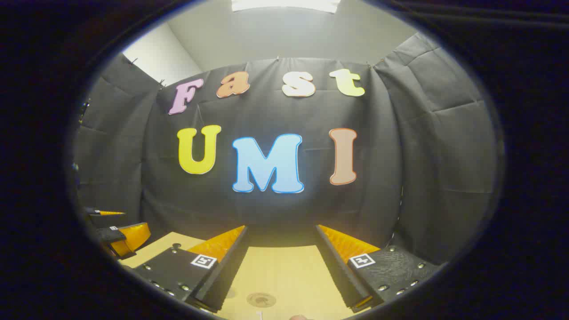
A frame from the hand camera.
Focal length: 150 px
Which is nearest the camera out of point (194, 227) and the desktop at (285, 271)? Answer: the desktop at (285, 271)
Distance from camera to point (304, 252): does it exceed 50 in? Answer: no
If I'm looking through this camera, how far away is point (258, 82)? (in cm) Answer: ~72.3 cm
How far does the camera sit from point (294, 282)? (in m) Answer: ~0.390 m
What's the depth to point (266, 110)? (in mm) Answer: ~715 mm
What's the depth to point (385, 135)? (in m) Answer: ~0.670 m
